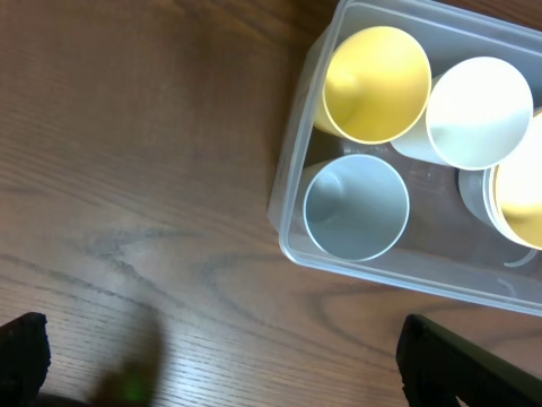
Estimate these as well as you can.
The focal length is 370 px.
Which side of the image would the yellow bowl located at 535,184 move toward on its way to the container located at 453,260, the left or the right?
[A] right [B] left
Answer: B
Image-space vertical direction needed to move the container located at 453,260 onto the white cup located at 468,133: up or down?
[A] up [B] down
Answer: A
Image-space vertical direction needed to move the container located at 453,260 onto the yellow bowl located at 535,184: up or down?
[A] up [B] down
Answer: A
